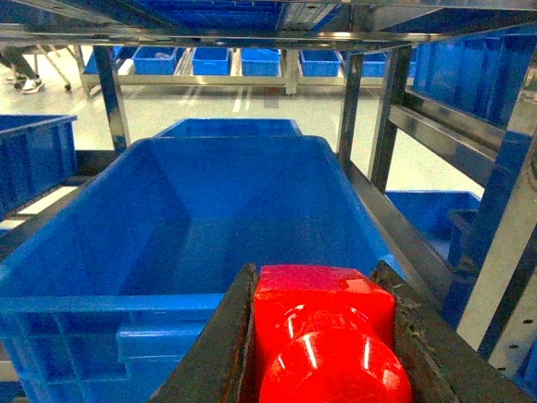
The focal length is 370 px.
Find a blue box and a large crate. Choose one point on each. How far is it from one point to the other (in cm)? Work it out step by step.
Blue box: at (188, 209), depth ≈ 70.7 cm
Large crate: at (194, 127), depth ≈ 106.5 cm
Gap across the image ≈ 23.0 cm
Depth gap = 106.5 − 70.7 = 35.8 cm
Distance = √(gap across the image² + depth gap²) = √(23.0² + 35.8²) = 42.6 cm
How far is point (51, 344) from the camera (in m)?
0.28
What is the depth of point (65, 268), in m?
0.38
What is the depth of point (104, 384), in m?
0.30
